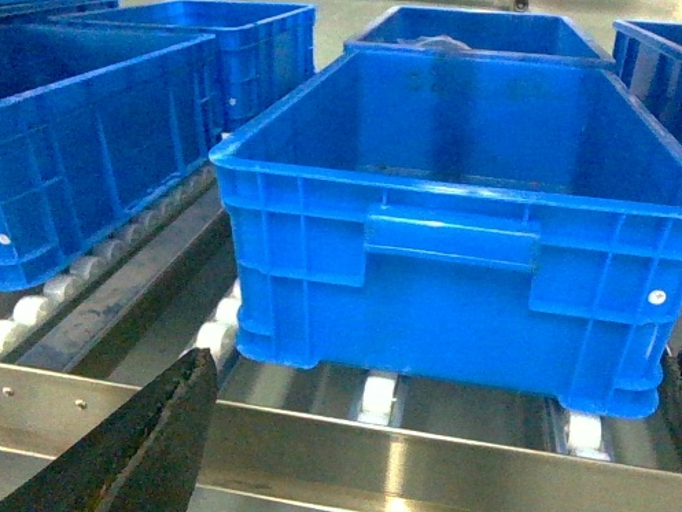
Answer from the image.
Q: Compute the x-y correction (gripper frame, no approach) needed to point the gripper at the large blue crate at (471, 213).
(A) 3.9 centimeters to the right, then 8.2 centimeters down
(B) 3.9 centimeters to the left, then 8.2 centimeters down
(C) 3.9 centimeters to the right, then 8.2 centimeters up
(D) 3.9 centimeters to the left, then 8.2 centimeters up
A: A
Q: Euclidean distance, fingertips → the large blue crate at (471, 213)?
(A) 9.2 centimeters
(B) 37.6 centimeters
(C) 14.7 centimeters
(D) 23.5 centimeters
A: D
